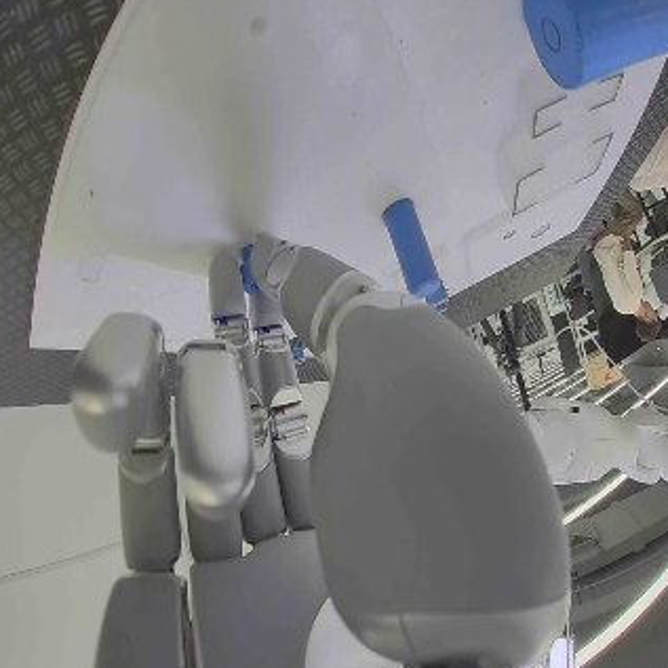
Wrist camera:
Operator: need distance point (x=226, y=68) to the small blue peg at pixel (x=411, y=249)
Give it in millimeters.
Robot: roughly 96 millimeters
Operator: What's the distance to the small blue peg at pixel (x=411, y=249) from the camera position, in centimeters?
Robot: roughly 12.7 centimeters
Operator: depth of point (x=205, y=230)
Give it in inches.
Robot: roughly 4.5 inches
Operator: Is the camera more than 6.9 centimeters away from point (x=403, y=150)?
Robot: yep
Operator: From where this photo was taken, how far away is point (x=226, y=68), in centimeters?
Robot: roughly 6.6 centimeters
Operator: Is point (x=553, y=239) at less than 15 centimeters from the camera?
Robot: nope
